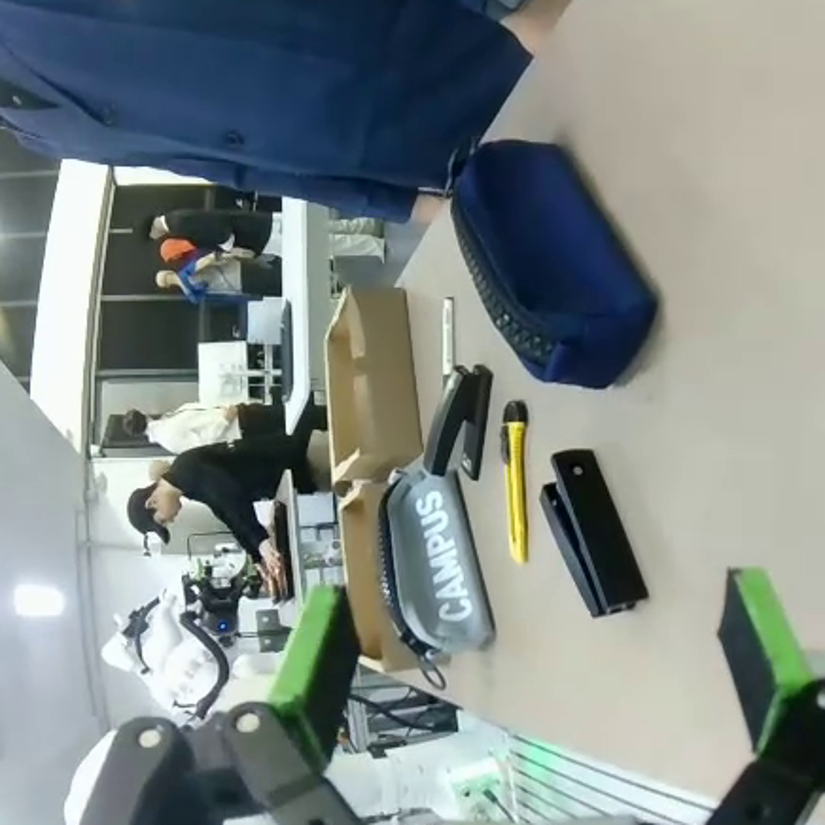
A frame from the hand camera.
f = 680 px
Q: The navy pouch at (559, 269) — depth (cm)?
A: 44.0
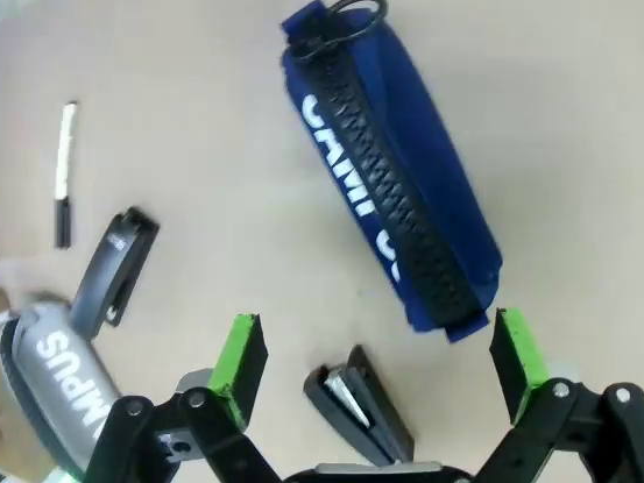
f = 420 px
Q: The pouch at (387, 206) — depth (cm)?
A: 21.5
